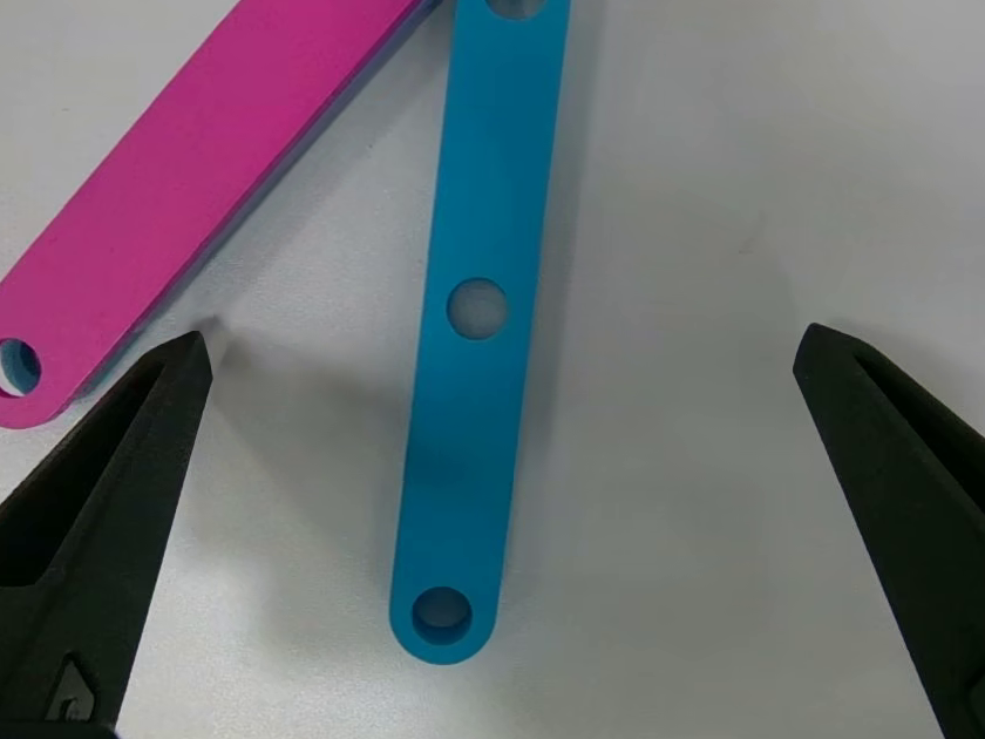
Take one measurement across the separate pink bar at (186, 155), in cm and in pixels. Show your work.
Actual size ~ 2.1 cm
Edge pixels: (142, 116), (243, 206)
Size in the image = sqrt((243 - 142)**2 + (206 - 116)**2) = 135 px
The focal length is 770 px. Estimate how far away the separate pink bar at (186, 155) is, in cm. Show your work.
Distance from the camera = focal length * actual size / size in the image = 770 * 2.1 / 135 = 12.0 cm
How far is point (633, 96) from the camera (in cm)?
13.0
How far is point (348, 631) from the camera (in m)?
0.136
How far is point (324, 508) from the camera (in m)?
0.135
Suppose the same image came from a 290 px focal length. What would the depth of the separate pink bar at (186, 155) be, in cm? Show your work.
Distance from the camera = focal length * actual size / size in the image = 290 * 2.1 / 135 = 4.5 cm
